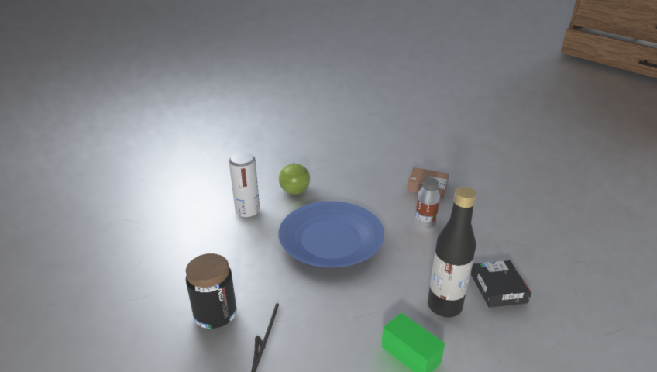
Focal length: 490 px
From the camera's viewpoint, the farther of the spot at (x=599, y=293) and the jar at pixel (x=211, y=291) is the spot at (x=599, y=293).
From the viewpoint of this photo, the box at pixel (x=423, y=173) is 115.0 cm away.
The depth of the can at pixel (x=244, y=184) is 100.3 cm.
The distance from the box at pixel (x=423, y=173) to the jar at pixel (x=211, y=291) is 59.4 cm.
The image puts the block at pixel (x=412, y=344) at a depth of 72.3 cm.
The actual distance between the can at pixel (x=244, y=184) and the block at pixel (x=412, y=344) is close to 46.9 cm.
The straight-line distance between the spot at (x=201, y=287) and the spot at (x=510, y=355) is 48.6 cm.
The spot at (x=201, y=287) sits 74.8 cm from the camera.
